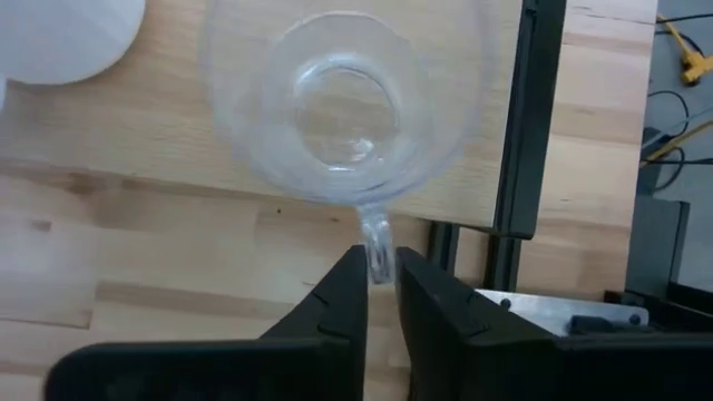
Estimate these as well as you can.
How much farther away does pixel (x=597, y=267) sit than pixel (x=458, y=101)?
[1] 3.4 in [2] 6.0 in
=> 2
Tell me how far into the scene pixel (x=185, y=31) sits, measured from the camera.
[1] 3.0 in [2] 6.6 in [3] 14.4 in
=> 2
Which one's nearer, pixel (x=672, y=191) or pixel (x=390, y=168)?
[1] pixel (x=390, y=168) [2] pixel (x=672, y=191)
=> 1
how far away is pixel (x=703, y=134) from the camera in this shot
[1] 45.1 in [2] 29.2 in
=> 1
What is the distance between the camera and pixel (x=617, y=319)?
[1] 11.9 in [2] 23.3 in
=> 1
